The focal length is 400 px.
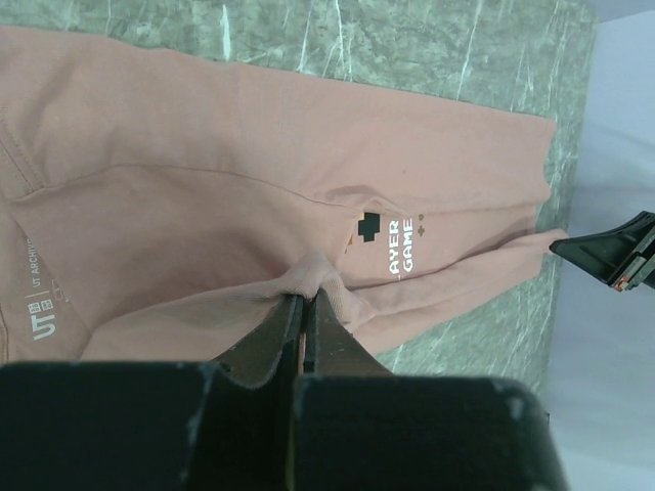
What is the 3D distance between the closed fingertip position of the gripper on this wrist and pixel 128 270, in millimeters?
136

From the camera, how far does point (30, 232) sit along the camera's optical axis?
7.79 inches

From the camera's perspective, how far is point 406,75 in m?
0.364

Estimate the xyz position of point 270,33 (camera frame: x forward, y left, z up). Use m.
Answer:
(0.271, 0.038, 0.147)

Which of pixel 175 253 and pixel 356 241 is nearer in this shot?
pixel 175 253

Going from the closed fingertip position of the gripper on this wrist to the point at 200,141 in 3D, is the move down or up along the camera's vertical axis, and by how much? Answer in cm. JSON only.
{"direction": "up", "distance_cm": 8.3}

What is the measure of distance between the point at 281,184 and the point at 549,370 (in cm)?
70.5

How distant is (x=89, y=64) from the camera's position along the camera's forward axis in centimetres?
20.0

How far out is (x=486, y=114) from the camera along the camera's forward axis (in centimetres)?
44.9

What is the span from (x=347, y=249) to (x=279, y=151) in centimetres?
10.7

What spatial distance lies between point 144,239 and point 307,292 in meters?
0.141

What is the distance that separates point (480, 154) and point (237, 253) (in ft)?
1.041

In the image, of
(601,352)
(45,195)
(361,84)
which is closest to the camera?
(45,195)

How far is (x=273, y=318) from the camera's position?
109 mm

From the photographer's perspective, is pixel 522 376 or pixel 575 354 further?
pixel 575 354

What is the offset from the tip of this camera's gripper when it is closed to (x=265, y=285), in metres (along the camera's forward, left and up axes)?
(0.006, 0.018, 0.003)

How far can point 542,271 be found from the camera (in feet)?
2.104

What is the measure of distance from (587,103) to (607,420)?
550mm

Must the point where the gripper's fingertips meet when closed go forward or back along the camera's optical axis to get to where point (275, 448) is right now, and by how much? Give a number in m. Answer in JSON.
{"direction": "back", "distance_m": 0.088}

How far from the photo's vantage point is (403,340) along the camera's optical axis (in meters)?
0.395

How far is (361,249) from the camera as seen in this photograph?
359 millimetres

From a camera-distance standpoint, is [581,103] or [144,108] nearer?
[144,108]

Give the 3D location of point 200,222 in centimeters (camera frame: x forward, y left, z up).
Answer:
(25.4, 8.0, 1.6)

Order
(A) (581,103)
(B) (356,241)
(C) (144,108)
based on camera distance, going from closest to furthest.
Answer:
(C) (144,108) < (B) (356,241) < (A) (581,103)

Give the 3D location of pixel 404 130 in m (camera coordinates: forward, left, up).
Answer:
(0.366, -0.072, 0.108)

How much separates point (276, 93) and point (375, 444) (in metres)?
0.276

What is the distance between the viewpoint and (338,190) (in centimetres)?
32.4
